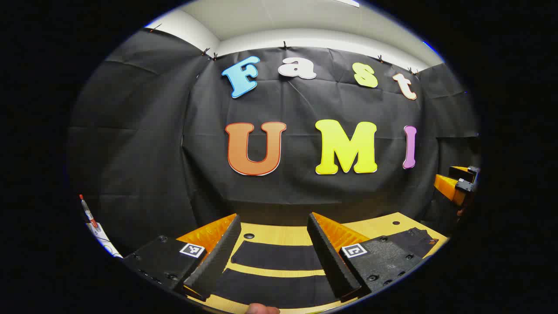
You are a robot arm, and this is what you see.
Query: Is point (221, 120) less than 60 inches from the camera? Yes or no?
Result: Yes
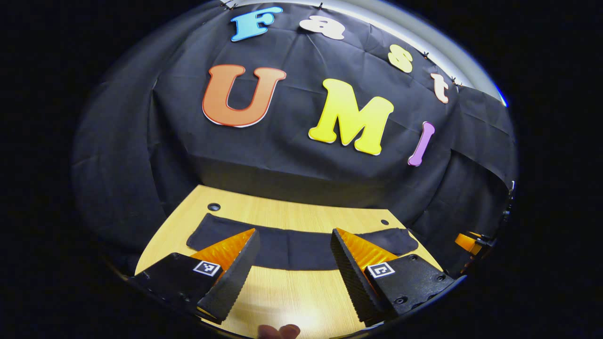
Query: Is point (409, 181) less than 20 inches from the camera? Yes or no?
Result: No
